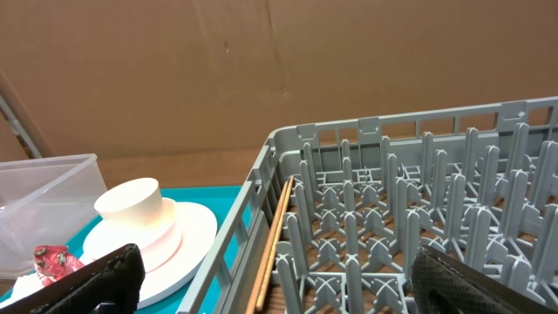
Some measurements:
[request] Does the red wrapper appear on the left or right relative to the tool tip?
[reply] left
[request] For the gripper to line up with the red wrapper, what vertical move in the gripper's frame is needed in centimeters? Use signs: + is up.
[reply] -18.5
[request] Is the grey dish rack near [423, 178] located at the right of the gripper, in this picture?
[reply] Yes
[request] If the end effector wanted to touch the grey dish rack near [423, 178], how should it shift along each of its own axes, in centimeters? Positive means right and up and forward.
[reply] [20.5, -12.2, 27.7]
